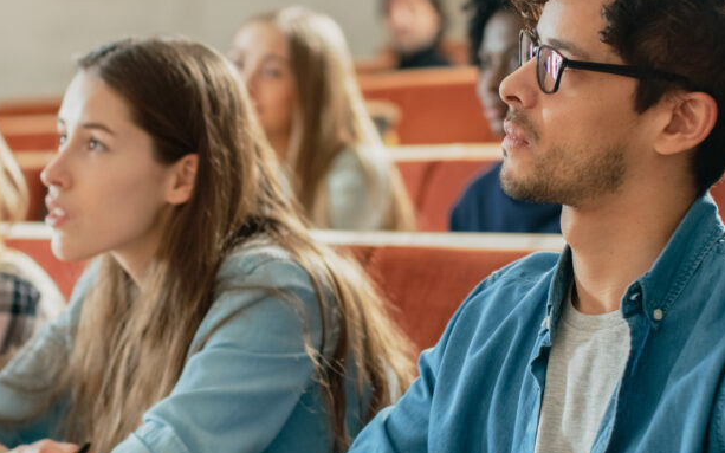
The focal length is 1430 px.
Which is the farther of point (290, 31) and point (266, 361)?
point (290, 31)

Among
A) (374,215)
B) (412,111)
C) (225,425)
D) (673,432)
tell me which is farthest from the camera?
(412,111)

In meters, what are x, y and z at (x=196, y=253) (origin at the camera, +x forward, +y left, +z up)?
(1.80, 0.21, -0.03)

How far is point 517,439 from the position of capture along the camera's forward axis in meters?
1.31

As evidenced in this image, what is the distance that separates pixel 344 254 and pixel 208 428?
0.43 m

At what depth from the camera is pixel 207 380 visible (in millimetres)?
1630

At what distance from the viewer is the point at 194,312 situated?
1749 millimetres

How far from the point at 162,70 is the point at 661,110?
74 cm

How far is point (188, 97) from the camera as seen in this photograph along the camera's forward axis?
1.83 metres

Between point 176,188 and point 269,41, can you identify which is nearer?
point 176,188

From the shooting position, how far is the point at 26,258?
229 centimetres

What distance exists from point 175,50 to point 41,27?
513 cm

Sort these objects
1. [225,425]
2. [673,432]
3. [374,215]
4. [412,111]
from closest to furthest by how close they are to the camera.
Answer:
[673,432] < [225,425] < [374,215] < [412,111]

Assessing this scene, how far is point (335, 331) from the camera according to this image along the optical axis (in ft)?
5.74

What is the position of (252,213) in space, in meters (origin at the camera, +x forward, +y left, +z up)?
(1.87, 0.14, 0.02)

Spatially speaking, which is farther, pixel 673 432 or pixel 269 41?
pixel 269 41

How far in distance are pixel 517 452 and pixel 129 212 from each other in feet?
2.29

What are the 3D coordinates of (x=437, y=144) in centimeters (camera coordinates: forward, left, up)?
(482, -25, 27)

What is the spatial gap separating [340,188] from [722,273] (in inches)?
78.1

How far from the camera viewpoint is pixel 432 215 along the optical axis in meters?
3.39

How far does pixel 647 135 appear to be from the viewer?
1.29m

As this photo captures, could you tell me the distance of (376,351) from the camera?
1.78 meters

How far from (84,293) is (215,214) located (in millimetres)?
291
